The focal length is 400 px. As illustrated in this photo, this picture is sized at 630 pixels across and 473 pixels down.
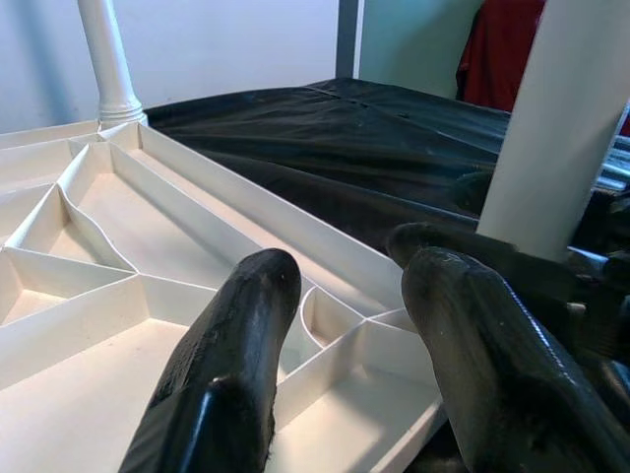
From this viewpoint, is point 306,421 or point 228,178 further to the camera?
point 228,178

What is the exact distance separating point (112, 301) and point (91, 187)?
19.2 cm

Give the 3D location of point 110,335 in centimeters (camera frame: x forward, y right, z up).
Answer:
(17.7, -9.4, -4.3)

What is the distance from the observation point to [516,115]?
0.486 feet

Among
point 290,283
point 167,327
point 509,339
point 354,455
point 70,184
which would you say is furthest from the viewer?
point 70,184

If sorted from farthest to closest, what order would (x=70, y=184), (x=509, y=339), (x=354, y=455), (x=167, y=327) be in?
(x=70, y=184) > (x=167, y=327) > (x=354, y=455) > (x=509, y=339)

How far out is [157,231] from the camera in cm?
26.3

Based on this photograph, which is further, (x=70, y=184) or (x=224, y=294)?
(x=70, y=184)

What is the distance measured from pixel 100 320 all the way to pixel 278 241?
0.110 meters

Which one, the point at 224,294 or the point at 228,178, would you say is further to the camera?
the point at 228,178

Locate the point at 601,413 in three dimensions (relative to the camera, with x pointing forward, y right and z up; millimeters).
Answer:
(57, 40, -25)

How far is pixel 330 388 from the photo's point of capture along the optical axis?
156 millimetres

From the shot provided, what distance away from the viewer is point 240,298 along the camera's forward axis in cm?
7.3

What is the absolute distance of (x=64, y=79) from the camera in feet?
1.691

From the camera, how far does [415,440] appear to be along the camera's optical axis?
11.9 centimetres

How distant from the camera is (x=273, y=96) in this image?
2.591 ft

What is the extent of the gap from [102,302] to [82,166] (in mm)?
185

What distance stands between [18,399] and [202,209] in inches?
5.04

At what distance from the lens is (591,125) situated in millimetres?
134

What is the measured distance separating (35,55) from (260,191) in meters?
0.431

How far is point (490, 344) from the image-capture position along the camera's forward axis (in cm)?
6.3

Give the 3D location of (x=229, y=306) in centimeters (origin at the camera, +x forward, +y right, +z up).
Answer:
(7.1, -1.6, -1.2)

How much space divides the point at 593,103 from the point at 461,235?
0.060 m
